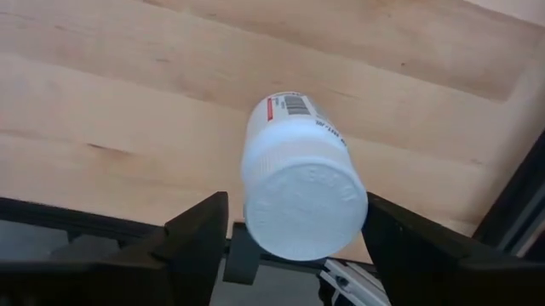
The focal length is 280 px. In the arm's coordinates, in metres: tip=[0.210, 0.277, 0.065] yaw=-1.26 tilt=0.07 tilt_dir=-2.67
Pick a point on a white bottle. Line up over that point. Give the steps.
White bottle: pixel (303, 191)
Spot straight below the gripper: (297, 202)
Gap right in the image ≈ 0.000 m
Gap up in the image ≈ 0.015 m
Image right, in the arm's axes = (cos(yaw), sin(yaw)) = (cos(-1.26), sin(-1.26)) = (0.306, -0.952)
Image up, in the arm's axes = (-sin(yaw), cos(yaw)) = (0.952, 0.306)
Move = gap right × image right + gap up × image up = 0.000 × (0.306, -0.952) + 0.015 × (0.952, 0.306) = (0.014, 0.005) m
New position = tip + move = (0.210, 0.277) + (0.014, 0.005) = (0.224, 0.282) m
Distance to move = √(0.014² + 0.005²) = 0.015 m
Lined up before moving (within 0.02 m)? 0.015 < 0.02, so yes
